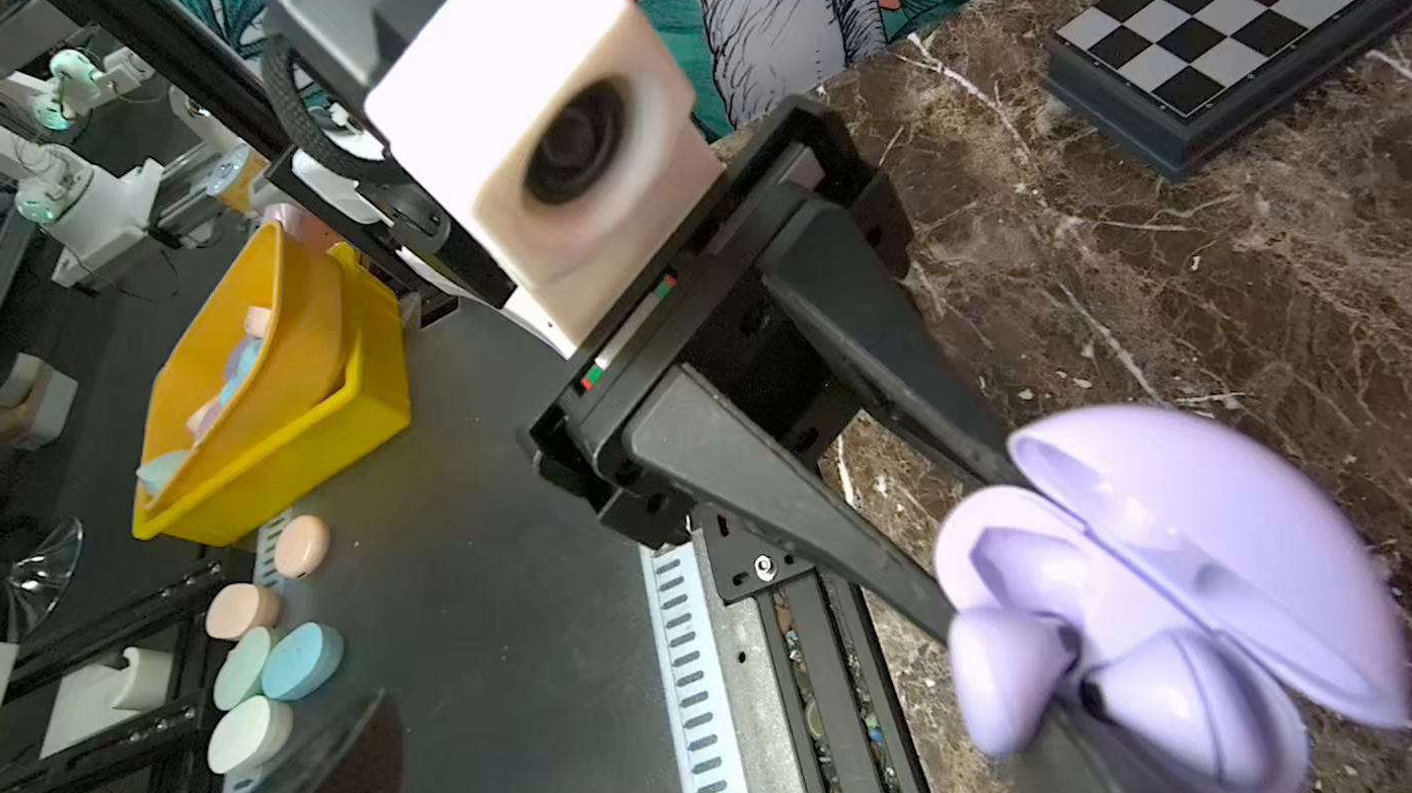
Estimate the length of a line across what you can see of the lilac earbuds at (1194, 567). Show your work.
Real span ≈ 3.7 cm
Endpoints: (1139, 740), (1237, 433)
Span in the image = √((1237 - 1139)² + (740 - 433)²) = 322 px
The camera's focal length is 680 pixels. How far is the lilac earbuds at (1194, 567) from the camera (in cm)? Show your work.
Distance = focal length · real span / span in the image = 680 · 3.7 / 322 = 7.8 cm
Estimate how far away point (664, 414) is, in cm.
13.8
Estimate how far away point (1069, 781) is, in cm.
8.0
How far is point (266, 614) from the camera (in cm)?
55.5
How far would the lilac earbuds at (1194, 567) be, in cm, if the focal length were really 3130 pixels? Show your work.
Distance = focal length · real span / span in the image = 3130 · 3.7 / 322 = 36.0 cm
